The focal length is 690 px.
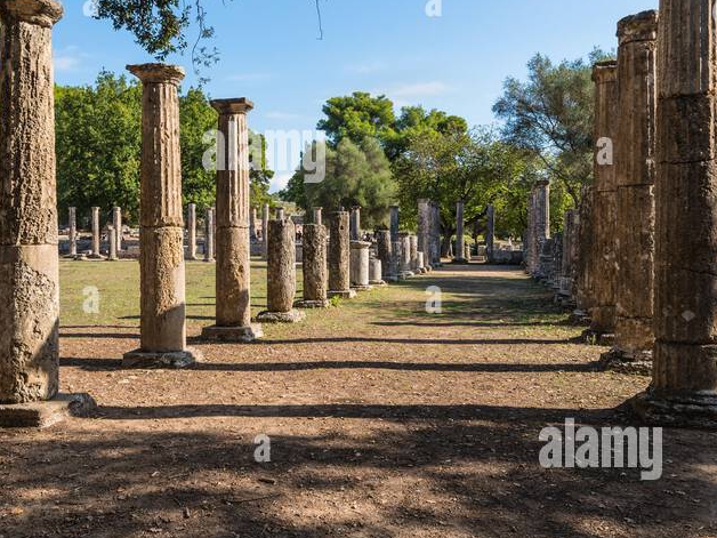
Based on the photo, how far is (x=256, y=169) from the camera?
57388 mm

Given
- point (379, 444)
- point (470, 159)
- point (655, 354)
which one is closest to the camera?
point (379, 444)

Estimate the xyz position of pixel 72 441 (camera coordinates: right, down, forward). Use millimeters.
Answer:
(-2535, 1510, 5902)

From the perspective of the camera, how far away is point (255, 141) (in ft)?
187

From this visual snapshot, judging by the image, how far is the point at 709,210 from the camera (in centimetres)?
706

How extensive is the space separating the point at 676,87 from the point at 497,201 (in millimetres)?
39431

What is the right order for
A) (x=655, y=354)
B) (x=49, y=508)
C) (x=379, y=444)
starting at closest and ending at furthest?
(x=49, y=508)
(x=379, y=444)
(x=655, y=354)

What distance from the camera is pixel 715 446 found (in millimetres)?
6525

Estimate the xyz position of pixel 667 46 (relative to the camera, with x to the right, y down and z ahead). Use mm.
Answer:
(2967, -2207, 7013)

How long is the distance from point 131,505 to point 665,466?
412 cm

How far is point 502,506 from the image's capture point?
4908 mm

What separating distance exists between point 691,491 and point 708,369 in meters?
2.12

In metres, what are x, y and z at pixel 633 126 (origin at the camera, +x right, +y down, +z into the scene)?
(3.58, -1.94, 9.58)

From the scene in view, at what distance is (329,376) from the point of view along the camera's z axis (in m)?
8.96

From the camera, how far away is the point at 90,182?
43.1 meters

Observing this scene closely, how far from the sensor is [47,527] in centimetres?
415

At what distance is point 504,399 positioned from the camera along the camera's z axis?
26.3 feet

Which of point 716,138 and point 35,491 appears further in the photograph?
point 716,138

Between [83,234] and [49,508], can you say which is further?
[83,234]

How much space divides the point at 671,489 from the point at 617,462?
1.91 ft

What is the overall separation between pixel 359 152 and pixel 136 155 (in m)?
15.7

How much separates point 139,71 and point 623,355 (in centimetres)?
758

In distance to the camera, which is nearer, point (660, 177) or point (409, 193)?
point (660, 177)
